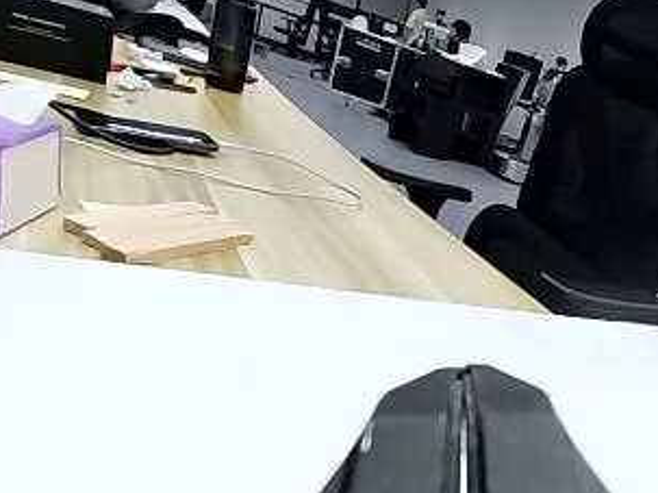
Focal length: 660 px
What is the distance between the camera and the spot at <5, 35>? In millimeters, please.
1018

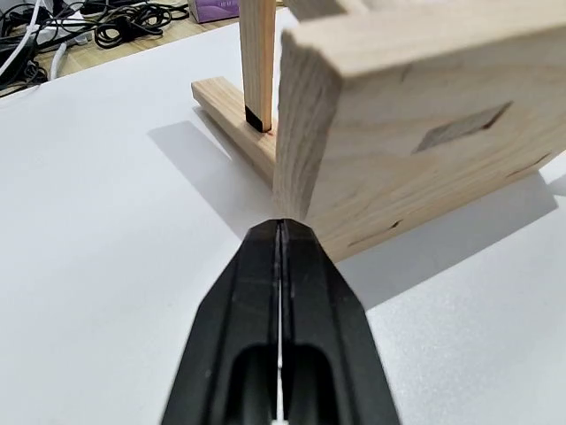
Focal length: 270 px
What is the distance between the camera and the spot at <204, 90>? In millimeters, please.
271

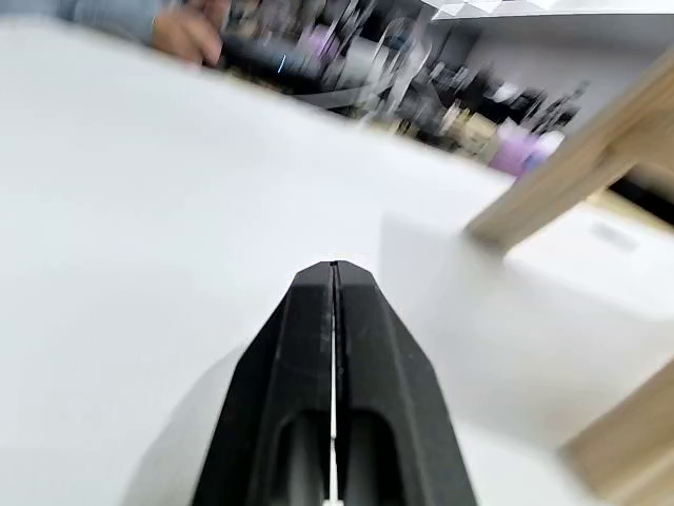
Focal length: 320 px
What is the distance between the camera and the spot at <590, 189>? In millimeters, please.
221

